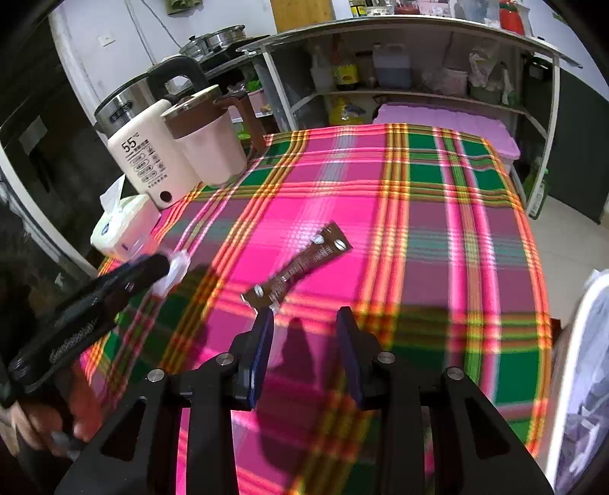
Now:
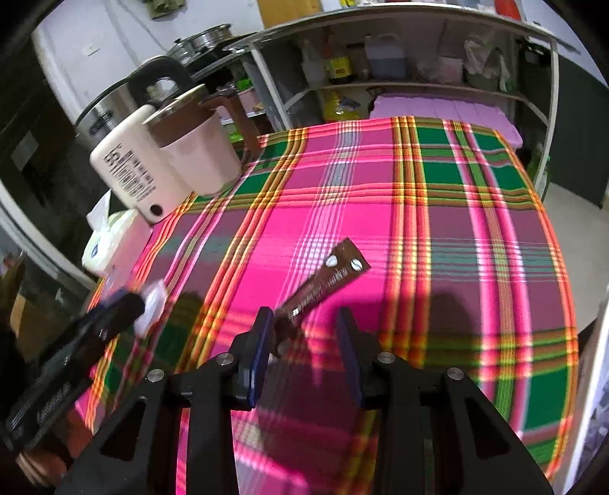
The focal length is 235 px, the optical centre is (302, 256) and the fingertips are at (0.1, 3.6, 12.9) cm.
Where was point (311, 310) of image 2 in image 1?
[299, 280]
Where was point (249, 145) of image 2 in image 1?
[256, 143]
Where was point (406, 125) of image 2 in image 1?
[399, 131]
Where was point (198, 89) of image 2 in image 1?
[213, 89]
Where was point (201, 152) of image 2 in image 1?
[212, 146]
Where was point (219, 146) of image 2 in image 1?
[229, 143]
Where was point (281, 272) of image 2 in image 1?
[276, 250]
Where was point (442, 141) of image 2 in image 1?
[430, 146]
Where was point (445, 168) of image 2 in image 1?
[430, 169]
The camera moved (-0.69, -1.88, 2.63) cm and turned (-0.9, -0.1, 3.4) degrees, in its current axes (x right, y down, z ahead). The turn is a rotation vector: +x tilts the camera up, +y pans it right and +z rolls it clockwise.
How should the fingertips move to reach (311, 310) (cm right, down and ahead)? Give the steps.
In image 1: (299, 280)
Lens distortion: small
Corrected for the turn = (299, 280) rotated by (0.9, 0.1, -3.4) degrees = (301, 276)
Disparity in y = 276 - 310 = -34 px
Pixels from centre = 276 - 256 = 20 px
Depth = (focal length · move down - pixels from centre · move ahead) / disparity = (235 · (-1.88) - 20 · 2.63) / (-34) = (-441.8 - 52.6) / (-34) = -494.4 / (-34) = 14.5 cm
Right of the camera = (x - centre x) · depth / focal length = (311 - 302) · 14.5 / 235 = 0.6 cm
Down from the camera = (y - centre y) · depth / focal length = (310 - 256) · 14.5 / 235 = 3.3 cm
From the fingertips = (right, down, depth) - fingertips = (0.6, 3.3, 14.5) - (0.1, 3.6, 12.9) = (0.5, -0.3, 1.6) cm
Between the fingers? no
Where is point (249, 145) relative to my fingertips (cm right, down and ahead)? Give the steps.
In image 1: (256, 143)
Lens distortion: too large to triangulate
Depth by eye ≈ 24.9 cm
Right of the camera ≈ -6.2 cm
Down from the camera ≈ -13.1 cm
From the fingertips = (right, down, depth) - fingertips = (-6.2, -13.1, 24.9) - (0.1, 3.6, 12.9) = (-6.3, -16.7, 12.0) cm
Between the fingers? no
